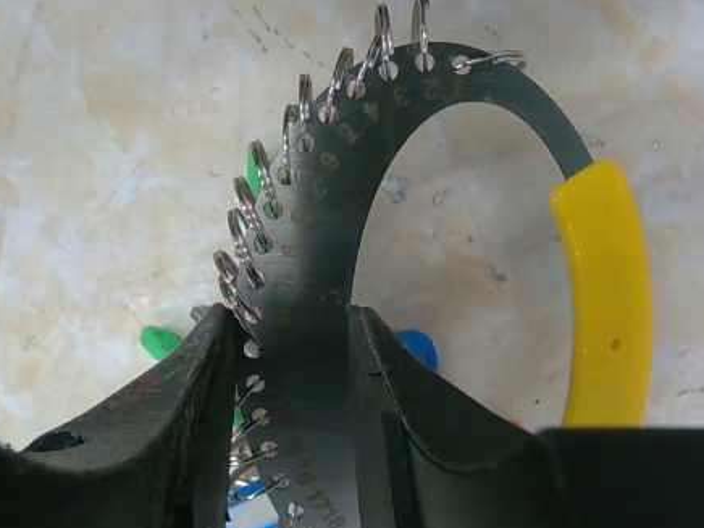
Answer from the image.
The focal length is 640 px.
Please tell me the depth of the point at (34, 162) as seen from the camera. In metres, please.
0.211
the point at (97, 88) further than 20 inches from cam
no
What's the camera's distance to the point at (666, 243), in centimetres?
20.7
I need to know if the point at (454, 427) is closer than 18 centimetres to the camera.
yes
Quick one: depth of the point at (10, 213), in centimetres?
21.0
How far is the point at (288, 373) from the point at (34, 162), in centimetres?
13.1
